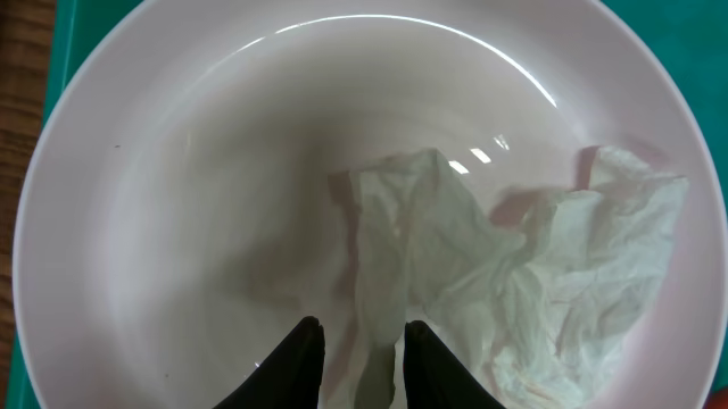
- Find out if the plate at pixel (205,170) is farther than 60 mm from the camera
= Yep
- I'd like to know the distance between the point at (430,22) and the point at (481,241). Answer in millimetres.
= 62
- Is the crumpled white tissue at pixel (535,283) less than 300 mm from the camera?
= Yep
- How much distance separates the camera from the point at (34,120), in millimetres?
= 115
